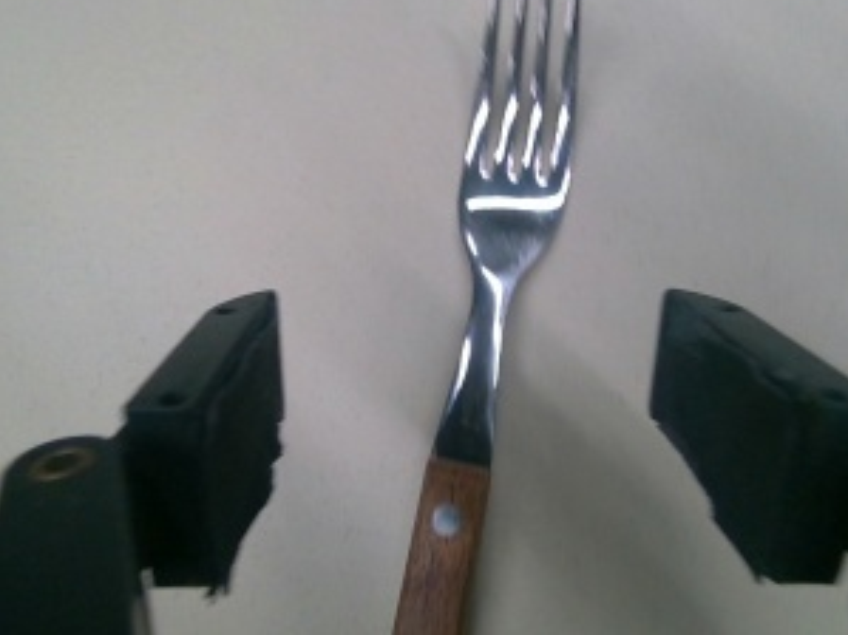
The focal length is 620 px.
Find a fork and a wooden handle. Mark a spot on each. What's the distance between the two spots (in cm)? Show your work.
Fork: pixel (517, 180), depth ≈ 14.2 cm
Wooden handle: pixel (446, 542), depth ≈ 12.7 cm
Offset in the image plane ≈ 8.0 cm
Depth offset = 14.2 - 12.7 = 1.5 cm
Total distance = √(offset in the image plane² + depth offset²) = √(8.0² + 1.5²) = 8.1 cm
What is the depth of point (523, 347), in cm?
13.6
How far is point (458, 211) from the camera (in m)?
0.14
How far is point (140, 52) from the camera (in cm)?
17.4
